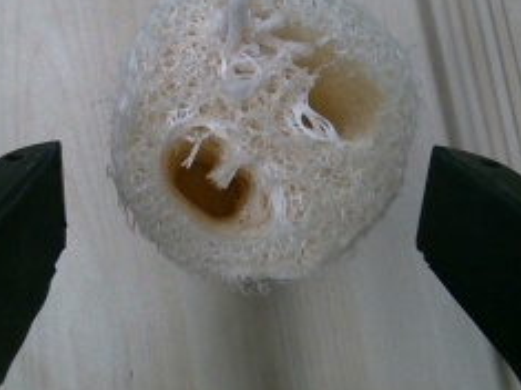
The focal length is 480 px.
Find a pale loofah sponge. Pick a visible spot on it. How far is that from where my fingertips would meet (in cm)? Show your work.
Where the fingertips would meet: at (232, 160), depth ≈ 11.2 cm
Pale loofah sponge: at (264, 114), depth ≈ 9.1 cm
Ahead = object depth − fingertip depth = 9.1 − 11.2 = -2.1 cm
Right of the fingertips ≈ 0.4 cm
Down from the fingertips ≈ -1.0 cm
Distance = √(ahead² + right² + down²) = √((-2.1)² + 0.4² + (-1.0)²) = 2.4 cm
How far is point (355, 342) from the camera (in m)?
0.162
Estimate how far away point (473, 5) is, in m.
0.170
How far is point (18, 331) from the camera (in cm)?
7.6
